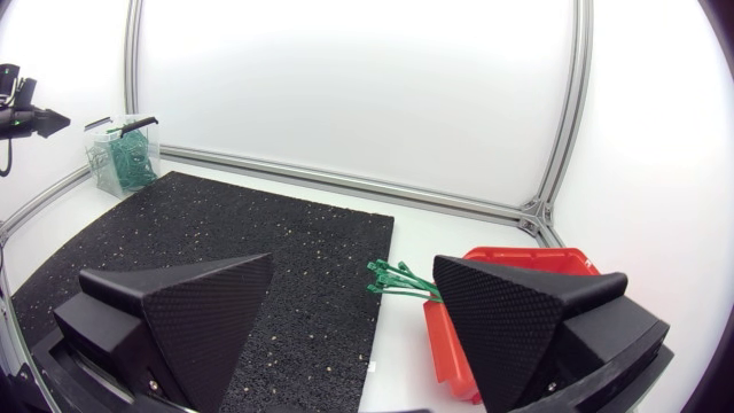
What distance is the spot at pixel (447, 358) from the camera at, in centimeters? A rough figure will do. 20 centimeters.
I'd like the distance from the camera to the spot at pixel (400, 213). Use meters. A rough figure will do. 0.56 meters.
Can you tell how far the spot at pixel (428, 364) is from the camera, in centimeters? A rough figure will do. 25 centimeters.
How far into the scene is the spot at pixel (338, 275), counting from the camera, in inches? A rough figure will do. 14 inches.
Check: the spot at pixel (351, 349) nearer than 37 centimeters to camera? Yes.
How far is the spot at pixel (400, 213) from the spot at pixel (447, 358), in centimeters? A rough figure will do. 38 centimeters.
